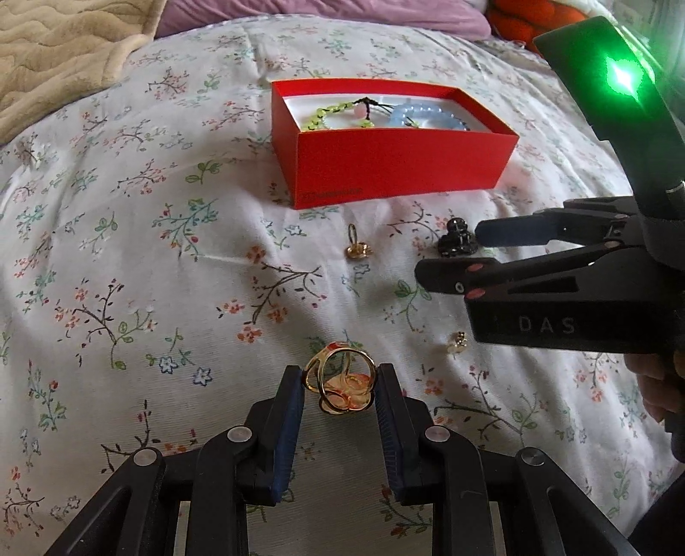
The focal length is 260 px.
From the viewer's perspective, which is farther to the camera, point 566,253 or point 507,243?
point 507,243

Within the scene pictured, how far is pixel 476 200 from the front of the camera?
0.229m

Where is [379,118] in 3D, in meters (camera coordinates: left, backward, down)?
(-0.027, -0.213, -0.128)

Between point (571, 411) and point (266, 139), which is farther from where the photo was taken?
point (266, 139)

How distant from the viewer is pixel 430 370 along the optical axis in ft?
0.501

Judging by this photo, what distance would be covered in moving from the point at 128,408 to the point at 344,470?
0.346 feet

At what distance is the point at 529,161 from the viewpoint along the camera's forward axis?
27.8cm

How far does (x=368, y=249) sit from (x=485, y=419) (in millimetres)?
118

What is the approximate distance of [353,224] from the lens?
199 mm

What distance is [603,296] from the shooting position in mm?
68

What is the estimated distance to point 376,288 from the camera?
175 millimetres

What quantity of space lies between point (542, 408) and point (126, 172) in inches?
13.29

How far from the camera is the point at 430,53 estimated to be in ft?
1.269

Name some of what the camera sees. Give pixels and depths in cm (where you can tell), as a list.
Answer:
- large gold ring [340,385]
- floral quilt [128,256]: 16.3 cm

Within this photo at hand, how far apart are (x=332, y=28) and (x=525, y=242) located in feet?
1.456

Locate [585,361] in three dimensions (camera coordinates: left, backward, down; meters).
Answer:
(-0.158, -0.157, 0.048)

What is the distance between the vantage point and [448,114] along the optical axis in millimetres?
237

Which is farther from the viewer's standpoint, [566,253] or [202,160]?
[202,160]
